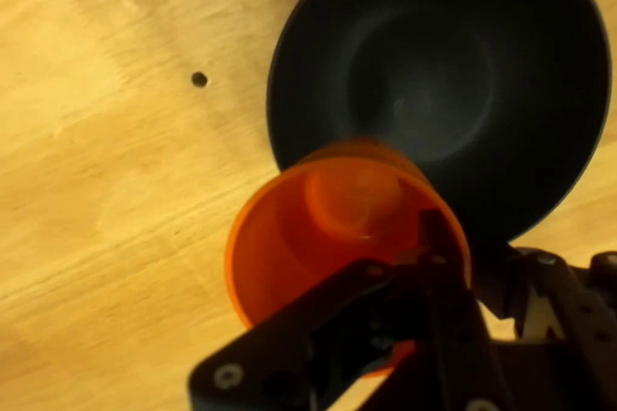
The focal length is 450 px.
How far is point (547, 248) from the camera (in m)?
0.34
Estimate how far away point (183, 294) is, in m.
0.34
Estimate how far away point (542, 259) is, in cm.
12.6
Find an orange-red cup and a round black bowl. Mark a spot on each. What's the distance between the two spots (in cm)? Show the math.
Orange-red cup: at (330, 215), depth ≈ 21.3 cm
Round black bowl: at (449, 63), depth ≈ 27.4 cm
Offset in the image plane ≈ 11.3 cm
Depth offset = 27.4 - 21.3 = 6.1 cm
Straight-line distance = √(offset in the image plane² + depth offset²) = √(11.3² + 6.1²) = 12.8 cm
